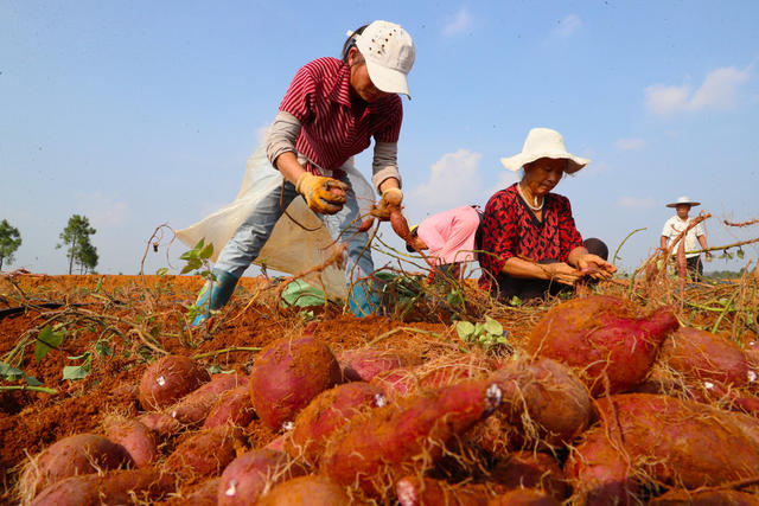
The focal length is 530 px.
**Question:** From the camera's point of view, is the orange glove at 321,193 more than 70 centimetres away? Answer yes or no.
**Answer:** Yes.

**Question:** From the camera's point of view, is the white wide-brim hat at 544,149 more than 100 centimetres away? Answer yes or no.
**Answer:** Yes.

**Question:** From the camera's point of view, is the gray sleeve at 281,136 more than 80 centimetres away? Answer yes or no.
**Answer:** Yes.

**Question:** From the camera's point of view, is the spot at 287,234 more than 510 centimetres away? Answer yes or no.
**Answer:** No.

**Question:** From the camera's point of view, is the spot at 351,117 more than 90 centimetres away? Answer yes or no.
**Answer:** Yes.

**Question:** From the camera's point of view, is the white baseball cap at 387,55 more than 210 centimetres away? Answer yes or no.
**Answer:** No.

